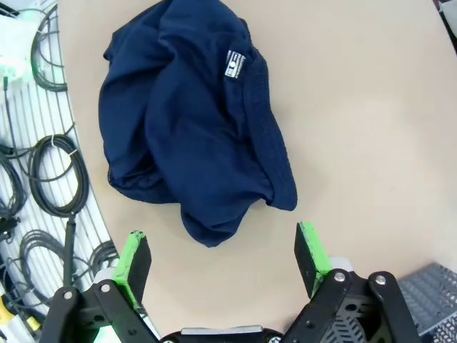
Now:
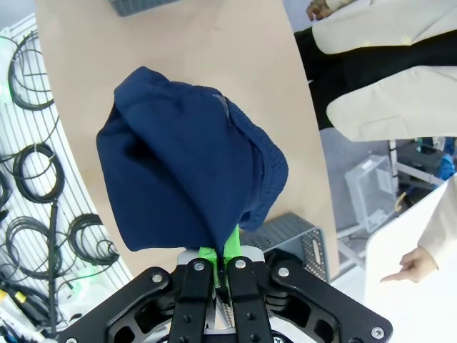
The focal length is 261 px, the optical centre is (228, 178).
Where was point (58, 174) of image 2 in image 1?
[81, 178]
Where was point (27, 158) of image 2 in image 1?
[45, 154]
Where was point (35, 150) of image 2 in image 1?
[52, 143]
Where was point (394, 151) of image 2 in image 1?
out of view
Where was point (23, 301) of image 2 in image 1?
[36, 328]
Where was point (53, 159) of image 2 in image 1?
[75, 157]
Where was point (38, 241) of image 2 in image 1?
[56, 264]
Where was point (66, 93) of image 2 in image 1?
[79, 50]
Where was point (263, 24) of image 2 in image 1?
out of view
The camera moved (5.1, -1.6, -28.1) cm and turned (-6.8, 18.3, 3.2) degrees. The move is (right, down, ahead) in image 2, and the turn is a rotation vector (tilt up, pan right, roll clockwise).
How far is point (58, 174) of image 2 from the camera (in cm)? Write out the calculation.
Same point in image 1: (81, 178)
Lens distortion: too large to triangulate
Depth by eye ≈ 63.4 cm
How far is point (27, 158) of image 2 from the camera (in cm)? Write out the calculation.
Same point in image 1: (45, 154)
Lens distortion: too large to triangulate
Depth by eye ≈ 59.5 cm
